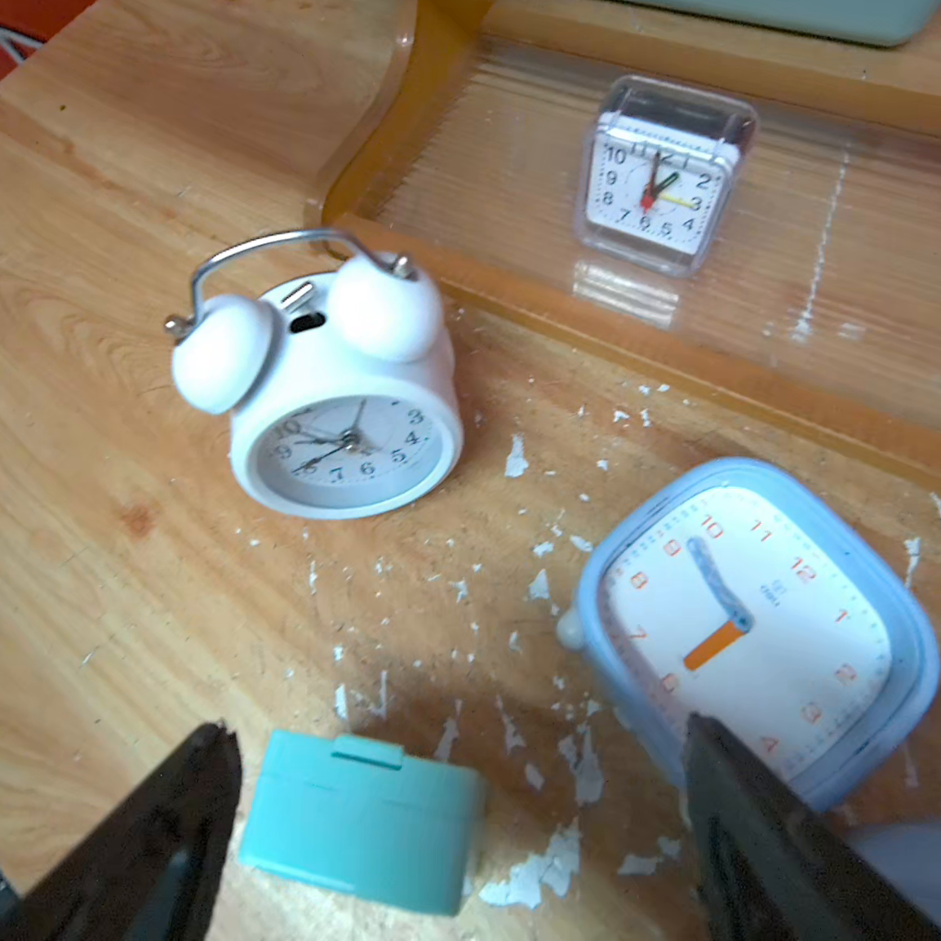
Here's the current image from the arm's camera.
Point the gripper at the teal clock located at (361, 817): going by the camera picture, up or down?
Down
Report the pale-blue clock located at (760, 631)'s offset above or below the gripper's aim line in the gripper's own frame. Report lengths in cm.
Down by 4.5 cm
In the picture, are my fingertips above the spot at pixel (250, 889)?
Yes
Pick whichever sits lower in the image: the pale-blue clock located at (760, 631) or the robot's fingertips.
The robot's fingertips
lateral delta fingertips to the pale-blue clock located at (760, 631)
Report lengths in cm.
Right by 9.8 cm
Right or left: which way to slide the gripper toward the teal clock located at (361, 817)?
Left
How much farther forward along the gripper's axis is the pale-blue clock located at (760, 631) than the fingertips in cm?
Roughly 7.3 cm
